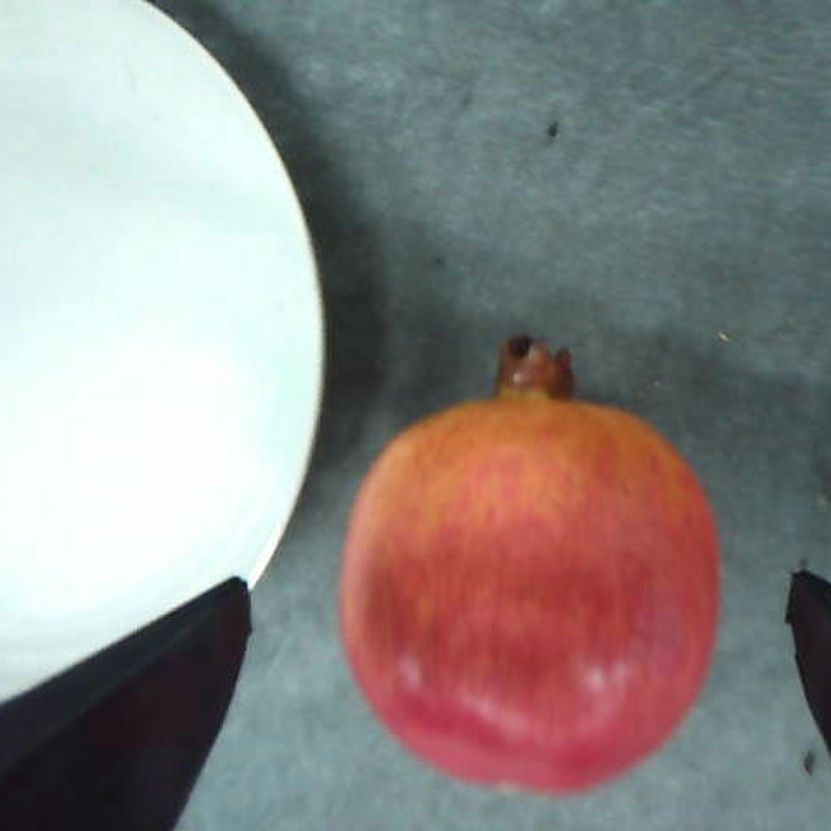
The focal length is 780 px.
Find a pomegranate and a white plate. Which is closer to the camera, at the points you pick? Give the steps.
Pomegranate: at (530, 575), depth ~ 12.7 cm
White plate: at (137, 302), depth ~ 21.4 cm
Depths: 12.7 < 21.4
Answer: pomegranate
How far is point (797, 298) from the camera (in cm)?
18.9
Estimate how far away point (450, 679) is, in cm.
13.0
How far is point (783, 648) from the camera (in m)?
0.11
